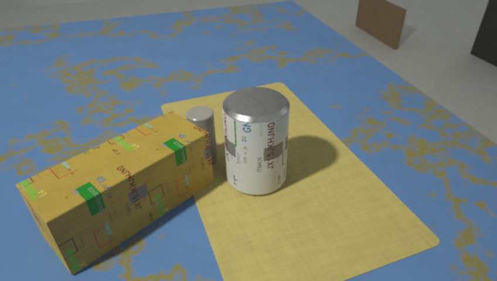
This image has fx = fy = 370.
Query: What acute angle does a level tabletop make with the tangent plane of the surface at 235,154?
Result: About 90 deg.
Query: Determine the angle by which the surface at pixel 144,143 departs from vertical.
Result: About 90 deg.
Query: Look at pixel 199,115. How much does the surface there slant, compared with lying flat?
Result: About 0 deg.
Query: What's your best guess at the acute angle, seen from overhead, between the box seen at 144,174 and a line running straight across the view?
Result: About 46 deg.
